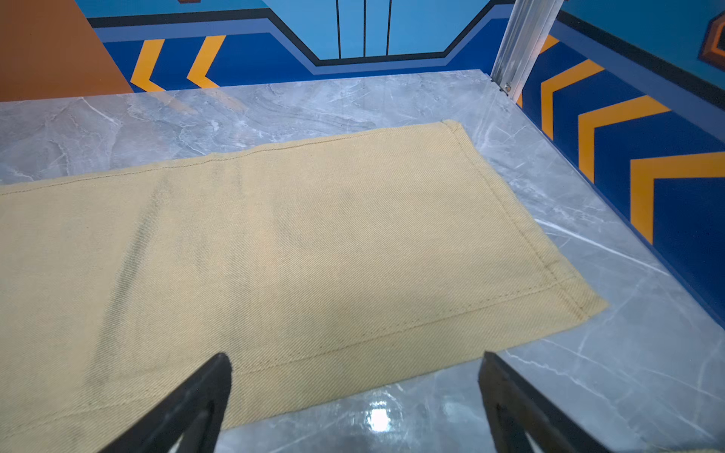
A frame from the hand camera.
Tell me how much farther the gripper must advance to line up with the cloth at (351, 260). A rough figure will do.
101 mm
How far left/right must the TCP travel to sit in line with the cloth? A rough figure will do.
5 mm to the left
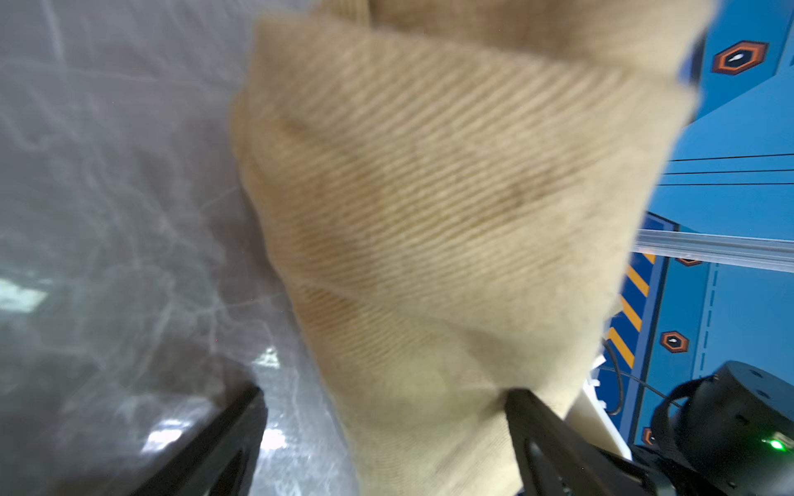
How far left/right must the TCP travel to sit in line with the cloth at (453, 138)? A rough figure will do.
11 mm to the right
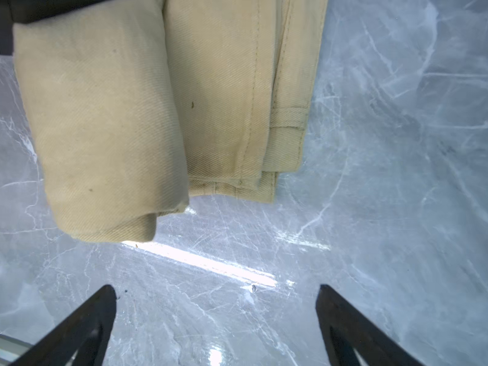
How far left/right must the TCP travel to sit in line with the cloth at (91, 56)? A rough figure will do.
70 mm to the left
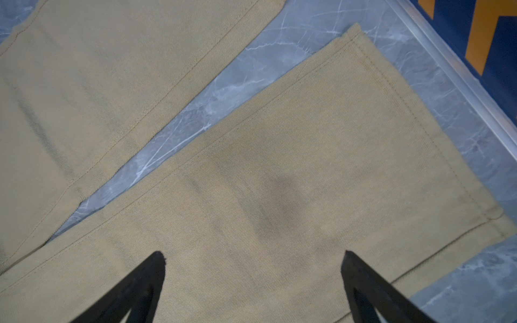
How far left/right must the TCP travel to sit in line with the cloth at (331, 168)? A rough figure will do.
77 mm to the right
